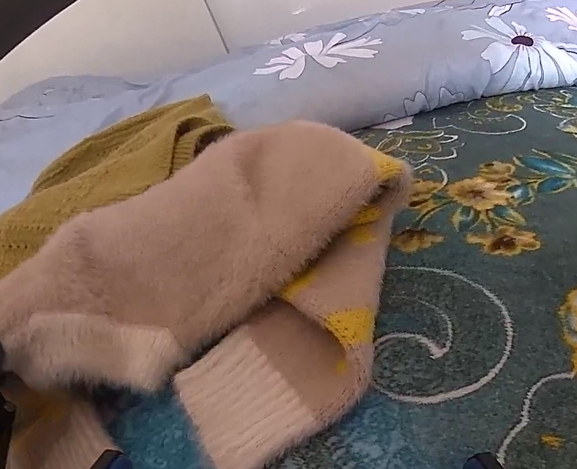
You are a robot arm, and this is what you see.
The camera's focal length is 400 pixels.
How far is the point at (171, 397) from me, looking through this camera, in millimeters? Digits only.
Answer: 201
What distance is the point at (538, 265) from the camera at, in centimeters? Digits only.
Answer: 18.5
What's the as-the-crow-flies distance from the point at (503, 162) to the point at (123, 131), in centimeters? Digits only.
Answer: 39.5
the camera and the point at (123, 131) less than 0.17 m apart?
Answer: No
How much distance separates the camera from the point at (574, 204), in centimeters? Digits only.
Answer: 21.3
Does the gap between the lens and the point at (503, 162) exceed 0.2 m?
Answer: Yes
